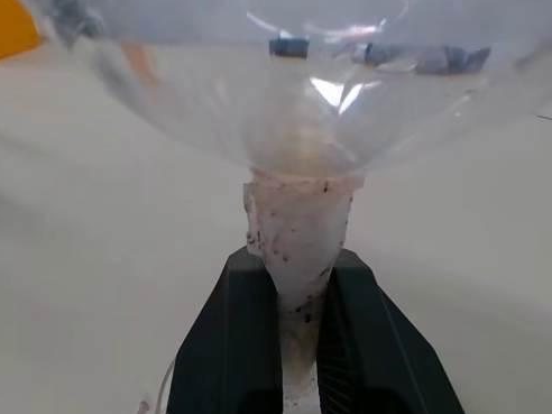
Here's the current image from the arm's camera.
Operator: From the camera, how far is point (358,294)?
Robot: 2.9 inches
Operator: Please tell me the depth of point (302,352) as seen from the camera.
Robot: 3.1 inches
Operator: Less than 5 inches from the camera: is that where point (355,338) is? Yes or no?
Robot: yes
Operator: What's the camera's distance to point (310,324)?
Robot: 3.1 inches
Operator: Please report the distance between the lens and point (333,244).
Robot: 2.9 inches
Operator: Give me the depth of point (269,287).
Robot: 2.9 inches
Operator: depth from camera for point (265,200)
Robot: 2.7 inches
